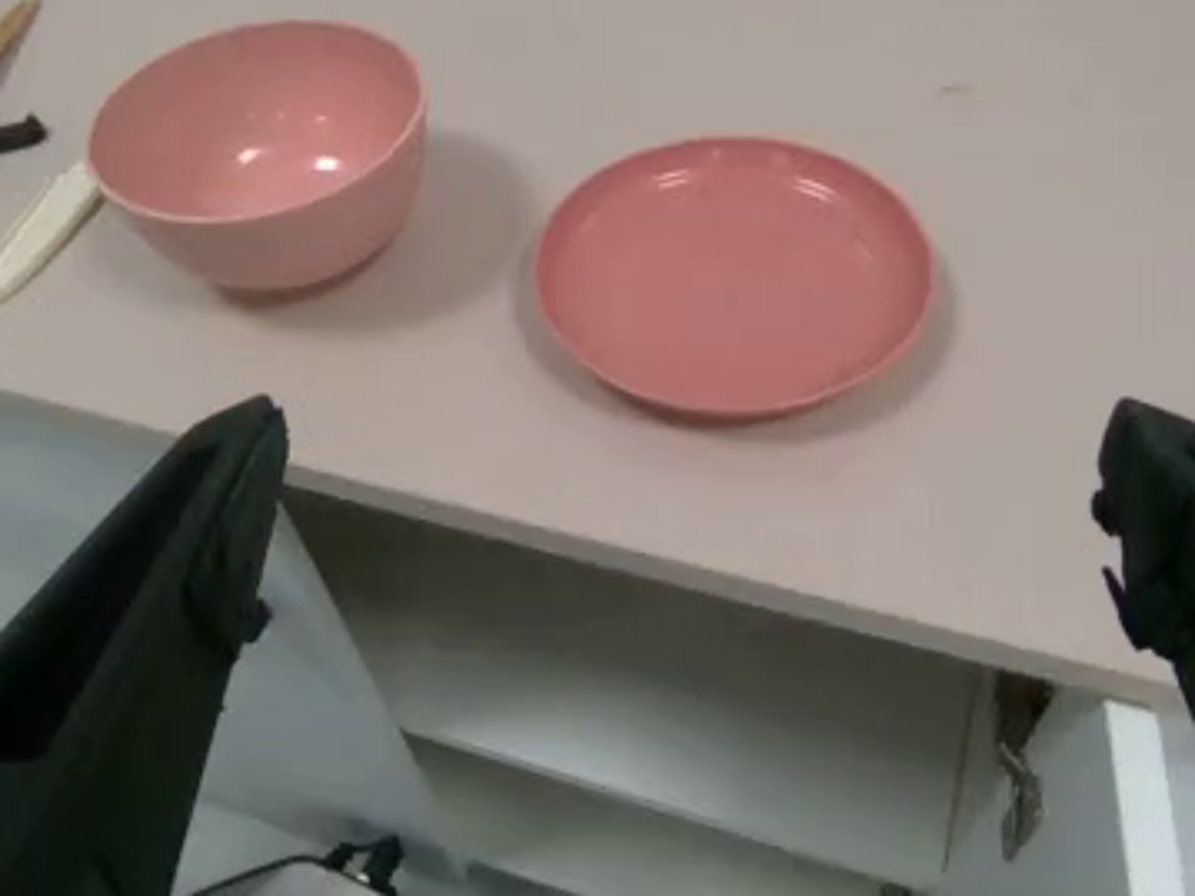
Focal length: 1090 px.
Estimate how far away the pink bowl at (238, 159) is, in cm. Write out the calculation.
Actual size ≈ 14.4 cm
Edge pixels: (88, 159), (421, 159)
Apparent size = 421 - 88 = 333 px
Depth = focal length * actual size / apparent size = 1090 * 14.4 / 333 = 47.1 cm
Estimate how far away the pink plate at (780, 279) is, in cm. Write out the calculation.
Actual size ≈ 16.8 cm
Edge pixels: (534, 279), (937, 279)
Apparent size = 937 - 534 = 403 px
Depth = focal length * actual size / apparent size = 1090 * 16.8 / 403 = 45.4 cm
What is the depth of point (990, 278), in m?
0.469
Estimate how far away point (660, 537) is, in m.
0.396
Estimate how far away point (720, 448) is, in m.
0.422
